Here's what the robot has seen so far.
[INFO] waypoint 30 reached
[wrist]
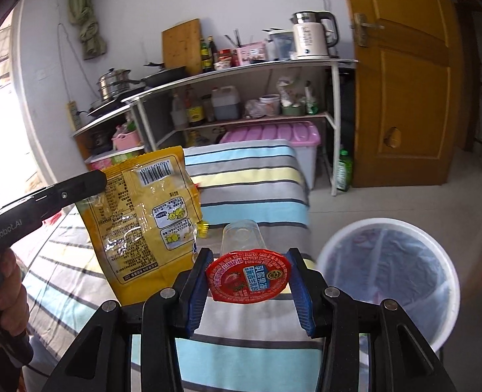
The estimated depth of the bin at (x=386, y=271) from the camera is 12.3in.
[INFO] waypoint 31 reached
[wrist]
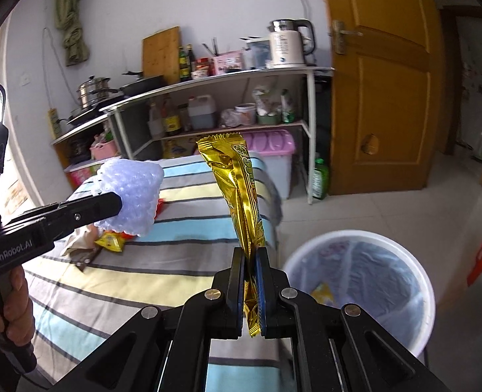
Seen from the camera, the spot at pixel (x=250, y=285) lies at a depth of 4.4in.
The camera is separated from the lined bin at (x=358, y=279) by 13.0in.
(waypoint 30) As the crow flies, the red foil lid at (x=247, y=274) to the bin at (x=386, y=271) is 14.9in.
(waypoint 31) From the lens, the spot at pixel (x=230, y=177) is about 4.5in away.
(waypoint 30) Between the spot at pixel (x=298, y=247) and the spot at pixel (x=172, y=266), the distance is 5.9in.
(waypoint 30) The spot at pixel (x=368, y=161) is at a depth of 38.3in.
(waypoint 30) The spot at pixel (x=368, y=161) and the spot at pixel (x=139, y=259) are 46.3in apart.
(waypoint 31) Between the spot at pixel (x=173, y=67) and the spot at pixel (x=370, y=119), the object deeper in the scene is the spot at pixel (x=173, y=67).
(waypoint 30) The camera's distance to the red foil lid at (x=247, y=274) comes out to 3.9in.
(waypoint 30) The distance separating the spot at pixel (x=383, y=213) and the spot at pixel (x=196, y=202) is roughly 42.0in.
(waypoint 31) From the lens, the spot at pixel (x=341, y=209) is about 41.0in away.
